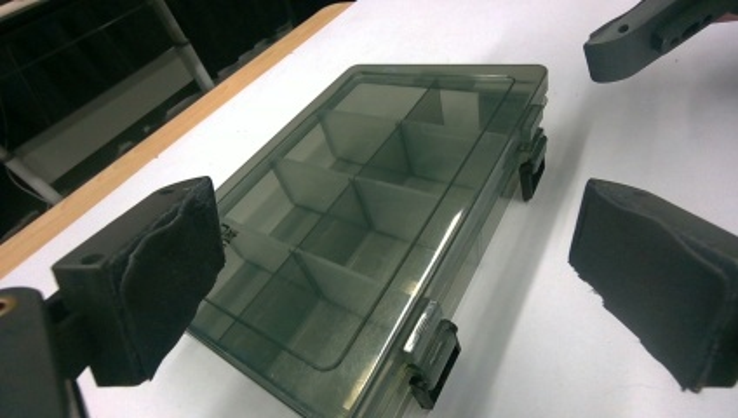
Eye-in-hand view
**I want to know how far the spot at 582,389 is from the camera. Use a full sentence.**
From the viewpoint of this photo, the spot at 582,389 is 14 cm away.

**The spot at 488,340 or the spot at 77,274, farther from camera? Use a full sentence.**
Given the spot at 488,340 and the spot at 77,274, the farther one from the lens is the spot at 488,340.

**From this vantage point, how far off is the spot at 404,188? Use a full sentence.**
The scene depth at the spot at 404,188 is 18 cm.

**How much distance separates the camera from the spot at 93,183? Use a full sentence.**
The range from the camera to the spot at 93,183 is 39 cm.

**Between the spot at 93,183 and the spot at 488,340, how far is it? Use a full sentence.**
The spot at 488,340 and the spot at 93,183 are 42 cm apart.

